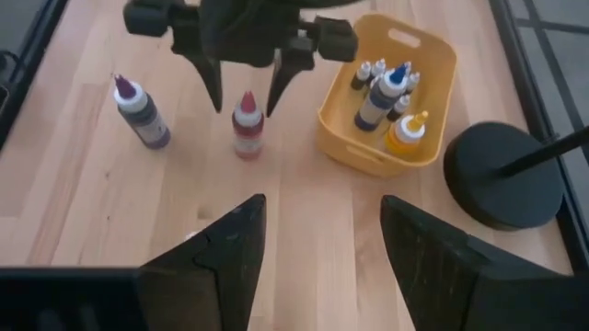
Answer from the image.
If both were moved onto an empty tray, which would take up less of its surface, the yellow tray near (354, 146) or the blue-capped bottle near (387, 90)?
The blue-capped bottle.
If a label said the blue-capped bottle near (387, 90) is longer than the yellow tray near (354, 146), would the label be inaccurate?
Yes.
